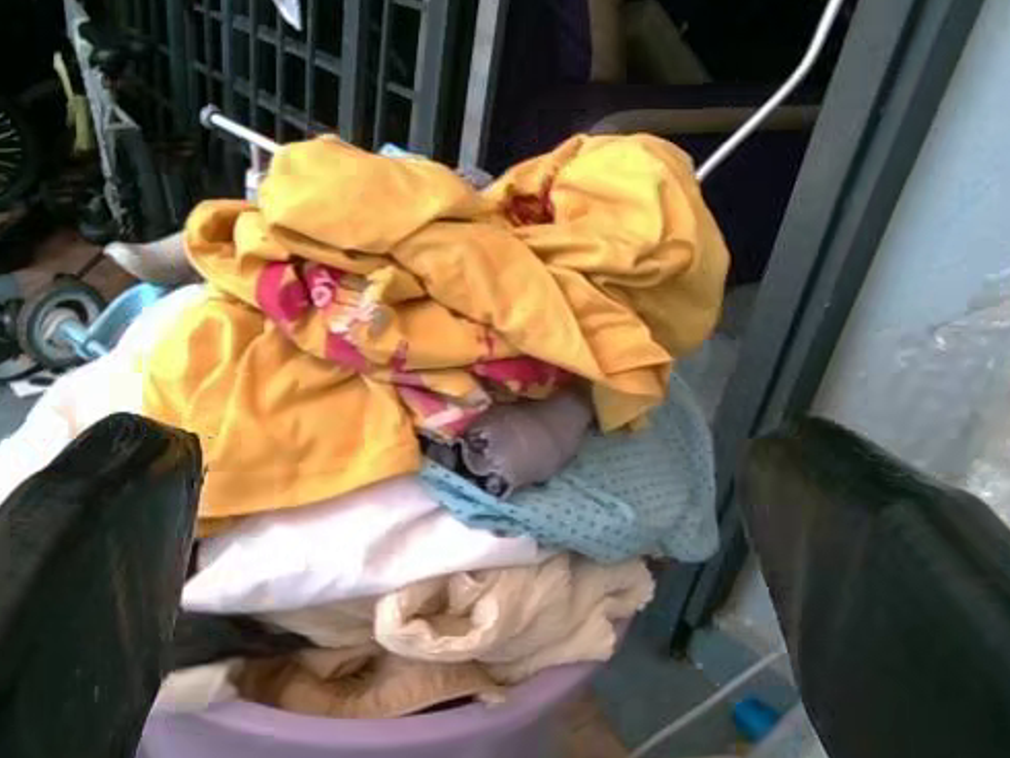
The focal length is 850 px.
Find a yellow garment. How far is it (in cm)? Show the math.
Position in the image: (582, 266)
Endpoints: (143, 365), (713, 220)
Size in the image = sqrt((713 - 143)^2 + (365 - 220)^2) = 588 px
Physical size ≈ 27.7 cm
Depth = focal length * physical size / size in the image = 850 * 27.7 / 588 = 40.0 cm
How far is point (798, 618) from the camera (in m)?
0.092
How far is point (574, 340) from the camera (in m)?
0.351
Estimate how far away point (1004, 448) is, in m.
0.290
